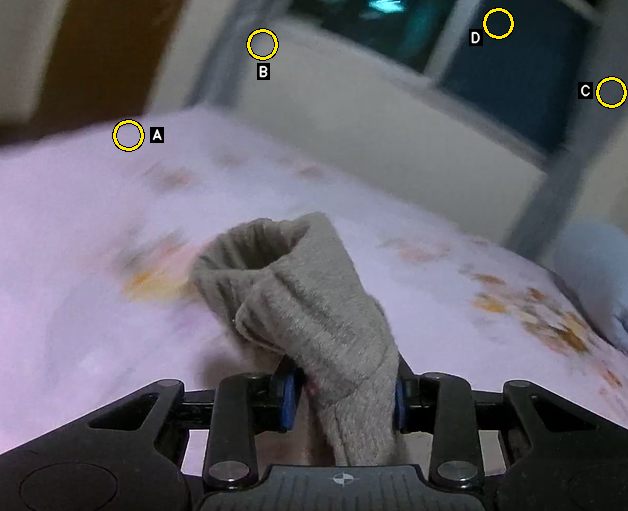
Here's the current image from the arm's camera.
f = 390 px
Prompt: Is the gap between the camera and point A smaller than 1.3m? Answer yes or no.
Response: yes

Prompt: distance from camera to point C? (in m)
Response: 1.39m

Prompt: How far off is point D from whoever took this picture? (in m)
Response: 1.52m

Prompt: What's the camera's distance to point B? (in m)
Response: 1.60m

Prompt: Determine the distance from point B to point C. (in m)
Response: 1.72m

